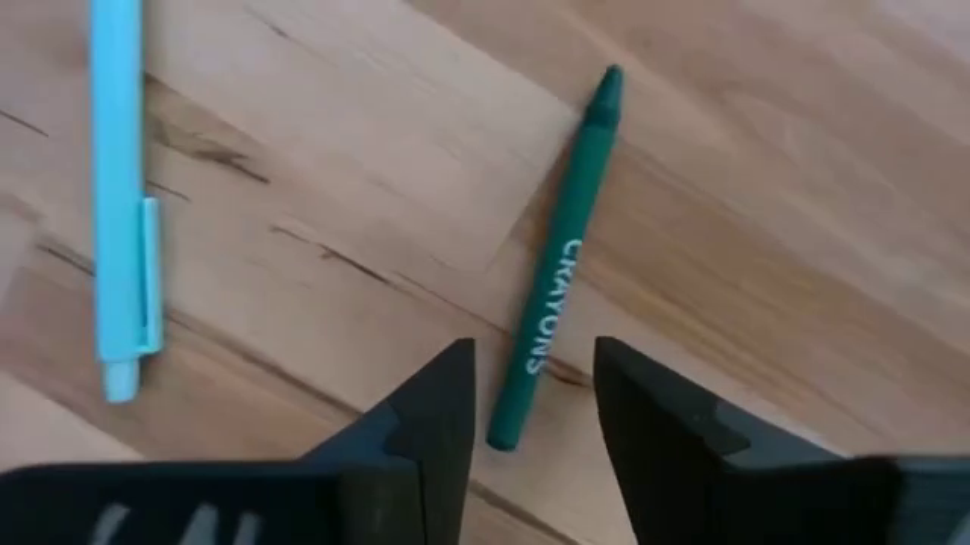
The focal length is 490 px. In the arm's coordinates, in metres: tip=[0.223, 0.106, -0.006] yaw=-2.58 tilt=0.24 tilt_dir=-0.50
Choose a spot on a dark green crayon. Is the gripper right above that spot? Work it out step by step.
Dark green crayon: at (553, 265)
Where the gripper would land: (541, 351)
Error right in the image ≈ 0.003 m
Error up in the image ≈ 0.019 m
Image right, in the arm's axes = (cos(yaw), sin(yaw)) = (cos(-2.58), sin(-2.58)) = (-0.846, -0.533)
Image up, in the arm's axes = (-sin(yaw), cos(yaw)) = (0.533, -0.846)
Move = error right × image right + error up × image up = 0.003 × (-0.846, -0.533) + 0.019 × (0.533, -0.846) = (0.008, -0.018) m
Goal = tip + move = (0.223, 0.106) + (0.008, -0.018) = (0.231, 0.088) m
Distance to move = √(0.008² + (-0.018)²) = 0.01970 m
Lined up (within 0.02 m)? 0.01970 < 0.02, so yes
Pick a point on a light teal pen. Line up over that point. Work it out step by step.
Light teal pen: at (117, 197)
Where the gripper would land: (541, 351)
Error right in the image ≈ -0.099 m
Error up in the image ≈ 0.035 m
Image right, in the arm's axes = (cos(yaw), sin(yaw)) = (cos(-2.58), sin(-2.58)) = (-0.846, -0.533)
Image up, in the arm's axes = (-sin(yaw), cos(yaw)) = (0.533, -0.846)
Move = error right × image right + error up × image up = -0.099 × (-0.846, -0.533) + 0.035 × (0.533, -0.846) = (0.102, 0.023) m
Goal = tip + move = (0.223, 0.106) + (0.102, 0.023) = (0.325, 0.129) m
Distance to move = √(0.102² + 0.023²) = 0.105 m
Lined up before the move (within 0.02 m)? 0.105 ≥ 0.02, so no
